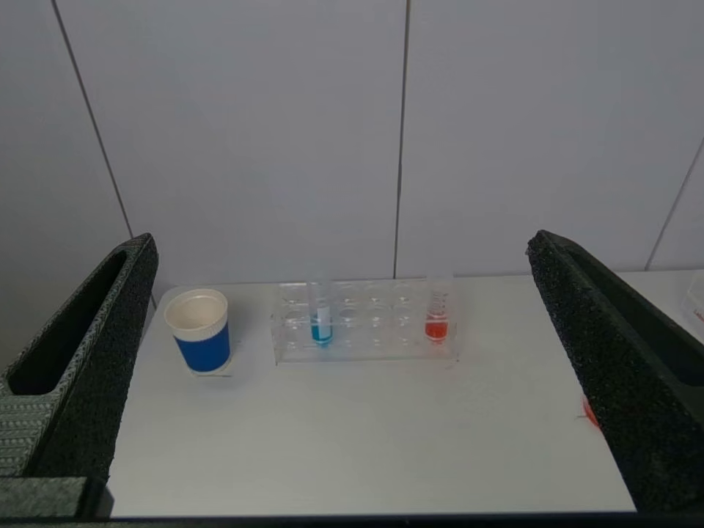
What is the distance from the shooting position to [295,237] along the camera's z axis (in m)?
0.720

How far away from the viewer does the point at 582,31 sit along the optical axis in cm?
55.8

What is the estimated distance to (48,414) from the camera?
67 millimetres

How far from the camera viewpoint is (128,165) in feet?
2.090

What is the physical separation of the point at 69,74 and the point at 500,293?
66.8cm

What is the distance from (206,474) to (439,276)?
1.477 ft

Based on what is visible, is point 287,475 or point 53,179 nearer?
point 287,475

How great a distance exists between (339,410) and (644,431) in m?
0.521

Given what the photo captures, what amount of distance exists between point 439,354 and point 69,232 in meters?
0.588

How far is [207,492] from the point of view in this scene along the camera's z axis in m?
0.491

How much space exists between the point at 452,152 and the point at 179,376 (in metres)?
0.472

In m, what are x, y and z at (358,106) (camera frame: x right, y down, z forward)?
(0.007, -0.199, 0.599)

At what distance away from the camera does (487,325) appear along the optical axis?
2.270ft

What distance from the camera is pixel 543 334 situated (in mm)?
677

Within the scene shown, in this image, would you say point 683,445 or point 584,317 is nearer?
point 683,445

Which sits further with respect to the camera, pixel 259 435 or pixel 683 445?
pixel 259 435

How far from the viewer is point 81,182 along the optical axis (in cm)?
64.9

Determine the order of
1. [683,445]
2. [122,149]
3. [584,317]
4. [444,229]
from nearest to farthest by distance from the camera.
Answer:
1. [683,445]
2. [584,317]
3. [122,149]
4. [444,229]

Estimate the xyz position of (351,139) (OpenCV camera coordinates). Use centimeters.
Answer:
(-0.1, -16.4, 62.7)

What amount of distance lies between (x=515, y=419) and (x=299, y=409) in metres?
0.254

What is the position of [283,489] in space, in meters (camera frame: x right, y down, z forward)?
(-0.073, 0.238, 0.495)

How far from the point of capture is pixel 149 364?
0.632 meters

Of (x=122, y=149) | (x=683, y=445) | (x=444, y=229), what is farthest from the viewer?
(x=444, y=229)
